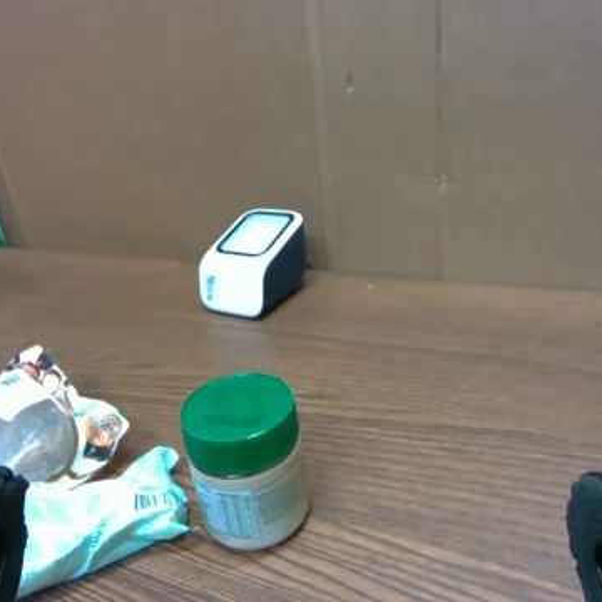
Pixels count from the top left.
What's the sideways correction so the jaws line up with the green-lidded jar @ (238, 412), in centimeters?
4.1 cm to the left

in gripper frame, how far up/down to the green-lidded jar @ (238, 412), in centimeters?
11.3 cm down

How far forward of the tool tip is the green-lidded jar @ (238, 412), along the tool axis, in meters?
0.178 m

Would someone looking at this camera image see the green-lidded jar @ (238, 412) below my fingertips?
no

